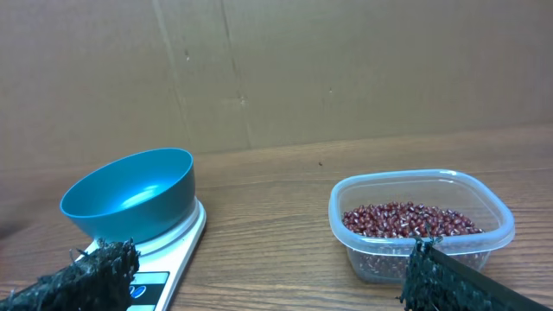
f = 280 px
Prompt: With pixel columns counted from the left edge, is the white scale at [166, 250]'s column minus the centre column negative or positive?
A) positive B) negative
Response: B)

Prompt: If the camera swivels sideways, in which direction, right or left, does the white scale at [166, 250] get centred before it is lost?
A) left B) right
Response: A)

